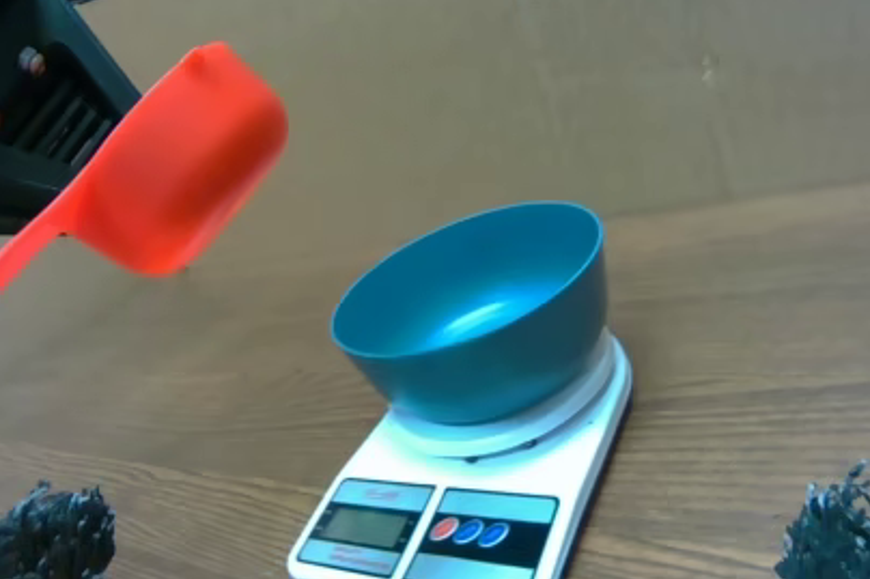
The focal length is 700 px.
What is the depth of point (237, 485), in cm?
48.6
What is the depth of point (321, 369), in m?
0.603
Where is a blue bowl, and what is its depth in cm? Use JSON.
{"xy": [507, 280], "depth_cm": 48.0}
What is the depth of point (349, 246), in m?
0.864
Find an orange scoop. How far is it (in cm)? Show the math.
Location: (186, 158)
Edge pixels: (82, 170), (184, 266)
Apparent span = sqrt((184 - 82)^2 + (266 - 170)^2) = 140 px
Real span: about 3.2 cm
Distance = focal length * real span / apparent span = 700 * 3.2 / 140 = 16.0 cm
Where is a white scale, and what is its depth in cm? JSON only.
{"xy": [440, 534], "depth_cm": 34.5}
